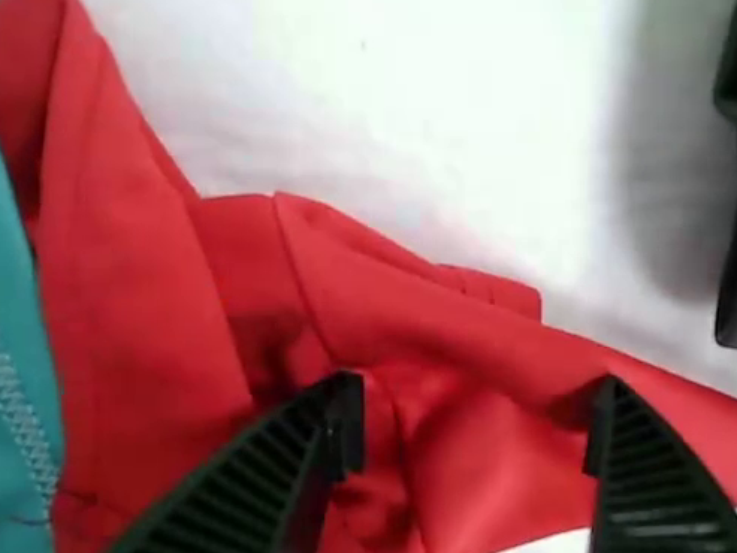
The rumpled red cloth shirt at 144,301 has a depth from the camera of 11.7 cm.
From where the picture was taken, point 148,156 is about 12.1 cm away.
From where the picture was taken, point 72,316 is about 12.1 cm away.
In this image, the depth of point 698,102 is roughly 12.6 cm.
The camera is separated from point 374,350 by 12.7 cm.
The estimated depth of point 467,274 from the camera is 13.5 cm.
